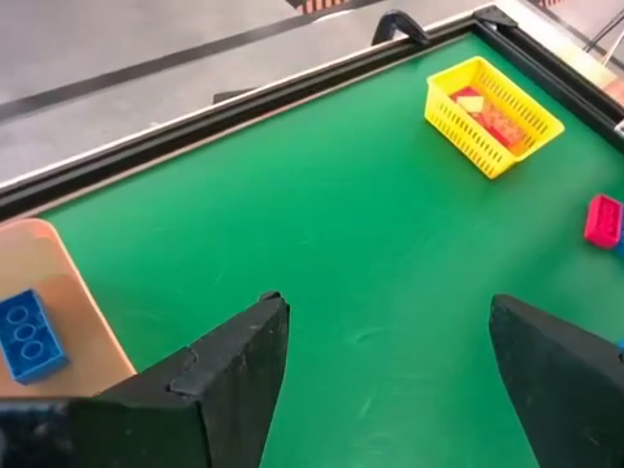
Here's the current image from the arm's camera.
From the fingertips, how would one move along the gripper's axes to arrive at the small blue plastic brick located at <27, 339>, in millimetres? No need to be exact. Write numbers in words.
two hundred sixty-four millimetres left, one hundred thirty millimetres down and one hundred eighty millimetres forward

